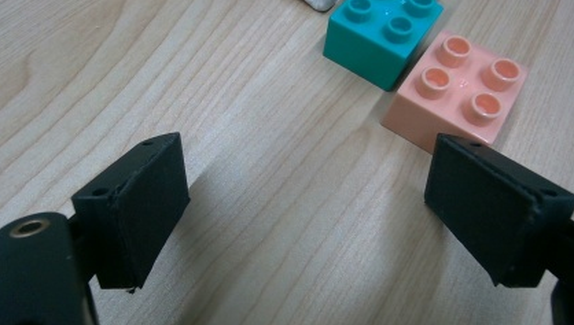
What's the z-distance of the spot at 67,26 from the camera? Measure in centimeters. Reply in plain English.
The depth is 13.0 centimetres.

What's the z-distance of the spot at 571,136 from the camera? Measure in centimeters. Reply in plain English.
The depth is 11.2 centimetres.

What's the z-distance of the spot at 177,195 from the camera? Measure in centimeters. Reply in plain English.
The depth is 8.3 centimetres.

